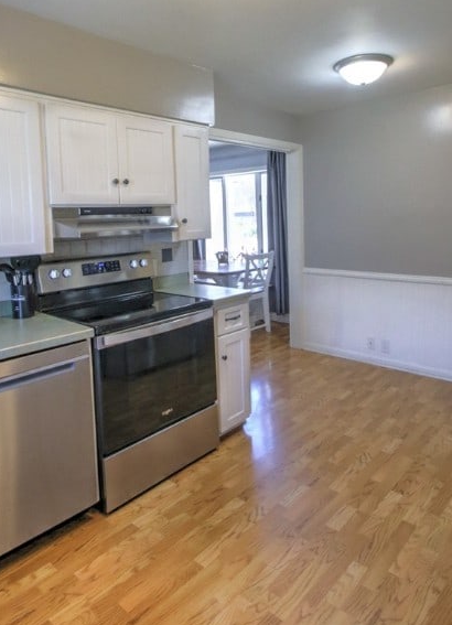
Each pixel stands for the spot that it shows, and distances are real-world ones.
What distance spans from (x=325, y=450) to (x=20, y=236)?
7.02 ft

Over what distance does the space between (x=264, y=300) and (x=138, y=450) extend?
11.1ft

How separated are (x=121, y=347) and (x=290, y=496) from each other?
1.18 m

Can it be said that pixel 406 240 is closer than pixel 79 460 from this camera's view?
No

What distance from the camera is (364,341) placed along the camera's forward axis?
14.3 feet

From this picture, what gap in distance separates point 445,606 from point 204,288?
2.20m

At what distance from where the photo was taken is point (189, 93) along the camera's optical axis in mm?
2862

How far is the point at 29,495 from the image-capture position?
204 centimetres

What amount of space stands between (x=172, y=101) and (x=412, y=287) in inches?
101

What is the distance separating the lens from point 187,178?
2.91 meters

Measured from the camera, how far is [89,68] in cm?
237

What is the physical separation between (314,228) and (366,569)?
327 cm

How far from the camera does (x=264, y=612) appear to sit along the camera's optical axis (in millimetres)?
1745

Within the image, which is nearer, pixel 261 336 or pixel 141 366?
pixel 141 366

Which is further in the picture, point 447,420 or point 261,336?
point 261,336

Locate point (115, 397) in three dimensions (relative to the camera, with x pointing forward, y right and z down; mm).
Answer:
(2290, -549, 418)

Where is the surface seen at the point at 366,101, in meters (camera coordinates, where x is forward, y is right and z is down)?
(3.87, 1.27, -1.90)

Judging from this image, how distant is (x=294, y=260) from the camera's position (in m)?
4.72

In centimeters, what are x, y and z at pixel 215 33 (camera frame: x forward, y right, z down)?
(238, -6, -154)

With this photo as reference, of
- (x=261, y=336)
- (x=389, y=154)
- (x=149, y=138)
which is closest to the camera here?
(x=149, y=138)

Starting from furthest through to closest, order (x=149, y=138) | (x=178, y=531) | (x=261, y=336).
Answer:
1. (x=261, y=336)
2. (x=149, y=138)
3. (x=178, y=531)

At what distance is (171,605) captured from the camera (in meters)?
1.81

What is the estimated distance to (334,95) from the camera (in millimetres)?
3644
